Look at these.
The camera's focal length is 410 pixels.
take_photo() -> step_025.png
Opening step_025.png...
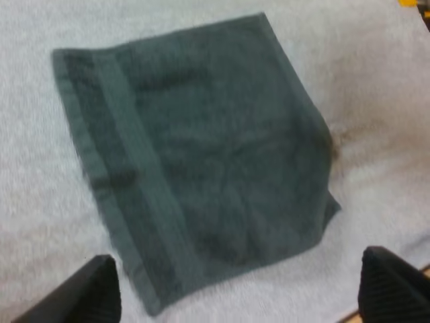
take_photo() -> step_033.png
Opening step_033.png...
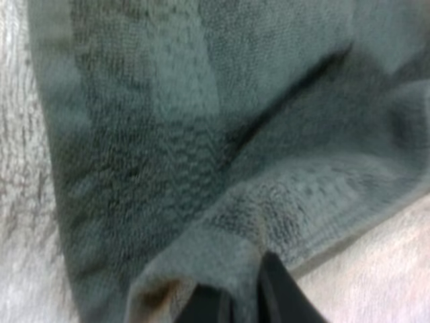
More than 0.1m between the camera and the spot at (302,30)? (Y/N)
Y

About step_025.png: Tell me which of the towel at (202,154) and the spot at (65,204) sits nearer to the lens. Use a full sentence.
In the depth comparison of the towel at (202,154) and the spot at (65,204), the closer one is the spot at (65,204).

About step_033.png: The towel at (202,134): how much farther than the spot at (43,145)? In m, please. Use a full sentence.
Along the optical axis, the towel at (202,134) is offset behind the spot at (43,145) by 0.024m.

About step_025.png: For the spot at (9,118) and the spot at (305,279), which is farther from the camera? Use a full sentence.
Between the spot at (9,118) and the spot at (305,279), the object deeper in the scene is the spot at (305,279).

